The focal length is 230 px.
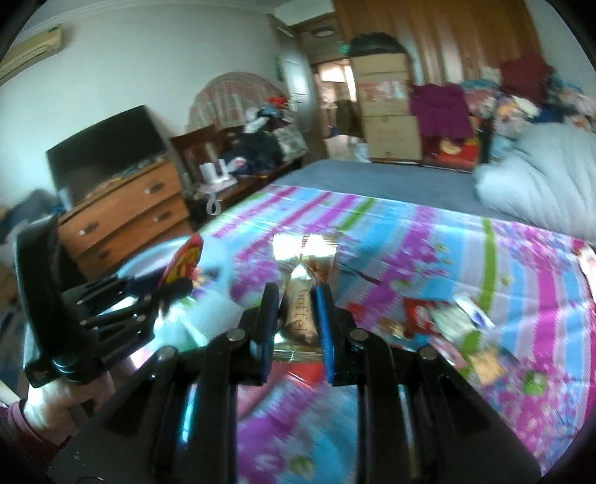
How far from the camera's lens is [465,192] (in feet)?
2.444

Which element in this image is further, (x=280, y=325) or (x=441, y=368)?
(x=280, y=325)

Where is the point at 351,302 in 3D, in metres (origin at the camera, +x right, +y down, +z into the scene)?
(0.116, 0.133, 0.439)

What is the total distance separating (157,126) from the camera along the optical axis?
54.73 inches

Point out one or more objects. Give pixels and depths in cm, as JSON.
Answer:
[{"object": "gold-wrapped candy", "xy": [302, 298], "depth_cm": 11.5}, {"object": "bowl", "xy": [149, 261], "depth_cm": 53.1}]

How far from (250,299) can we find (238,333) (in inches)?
17.34

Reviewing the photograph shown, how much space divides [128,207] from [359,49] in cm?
182.7

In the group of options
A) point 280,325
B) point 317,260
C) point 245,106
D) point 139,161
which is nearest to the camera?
point 280,325

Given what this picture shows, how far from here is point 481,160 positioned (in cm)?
107.7

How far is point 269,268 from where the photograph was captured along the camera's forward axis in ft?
1.934

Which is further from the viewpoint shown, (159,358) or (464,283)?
(464,283)

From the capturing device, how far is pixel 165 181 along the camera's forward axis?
1.110m

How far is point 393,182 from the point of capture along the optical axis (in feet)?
3.043

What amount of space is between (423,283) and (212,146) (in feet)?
6.164

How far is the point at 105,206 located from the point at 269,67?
233.1 centimetres

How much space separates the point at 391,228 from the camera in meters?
0.642

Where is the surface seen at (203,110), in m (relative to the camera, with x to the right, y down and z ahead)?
(-0.787, -1.099, 1.661)

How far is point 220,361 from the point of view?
6.5cm
